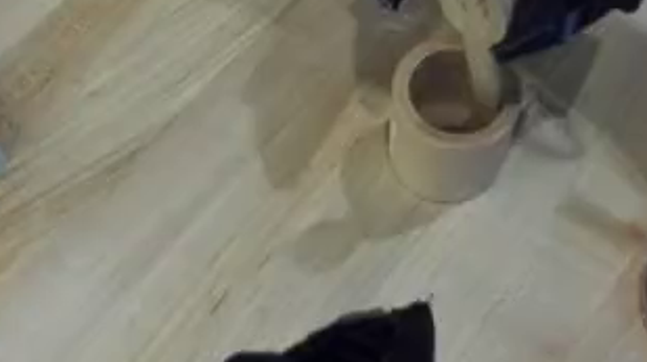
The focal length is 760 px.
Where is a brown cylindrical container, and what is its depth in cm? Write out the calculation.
Location: (444, 168)
Edges: (393, 106), (510, 145)
Size in the image = sqrt((510 - 393)^2 + (145 - 106)^2) = 123 px
Actual size ≈ 5.6 cm
Distance from the camera = focal length * actual size / size in the image = 760 * 5.6 / 123 = 34.6 cm
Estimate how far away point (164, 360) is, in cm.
34.5
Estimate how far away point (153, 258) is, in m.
0.360
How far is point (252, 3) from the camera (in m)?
0.412
